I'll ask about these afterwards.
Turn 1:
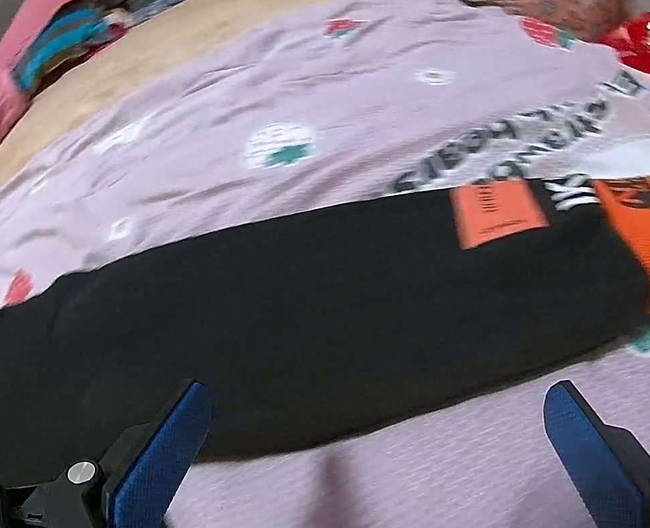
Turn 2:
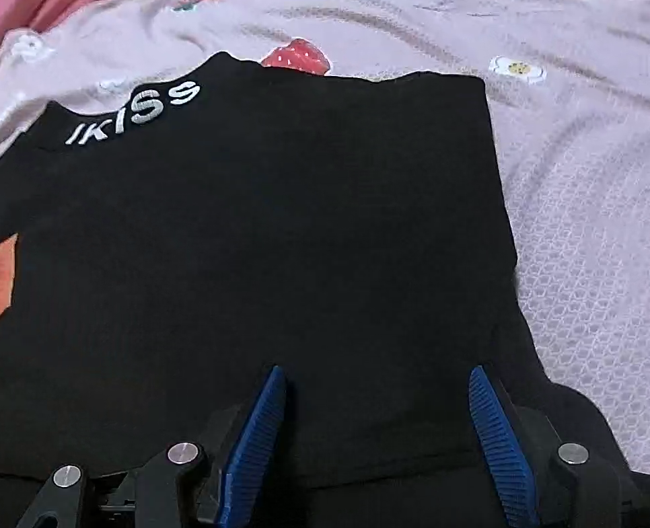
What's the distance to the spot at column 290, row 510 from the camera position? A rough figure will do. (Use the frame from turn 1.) About 14cm
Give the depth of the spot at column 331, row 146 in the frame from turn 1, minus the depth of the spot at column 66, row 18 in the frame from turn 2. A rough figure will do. -29cm
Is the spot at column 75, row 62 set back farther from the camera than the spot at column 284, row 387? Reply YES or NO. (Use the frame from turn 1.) YES
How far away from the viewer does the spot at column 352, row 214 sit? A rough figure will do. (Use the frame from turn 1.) About 23cm
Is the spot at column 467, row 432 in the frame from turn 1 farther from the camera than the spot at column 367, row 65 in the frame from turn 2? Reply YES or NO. NO
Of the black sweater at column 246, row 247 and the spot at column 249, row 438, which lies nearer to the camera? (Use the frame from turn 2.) The spot at column 249, row 438
